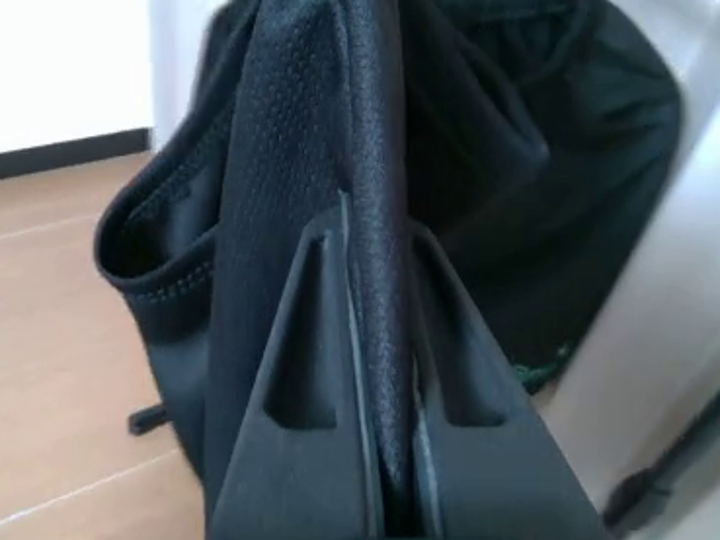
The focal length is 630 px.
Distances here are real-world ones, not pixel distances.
A straight line from the point at [180, 492] to the point at [584, 135] would be 101 cm long.
The segment joining the point at [640, 24] and the point at [670, 254] has a length of 22 cm.
The distance between the camera and the point at [106, 110] comes out to 180 cm.
The camera sees the point at [584, 135] at a depth of 56 cm.
The range from the camera to the point at [79, 30] is 161 cm.
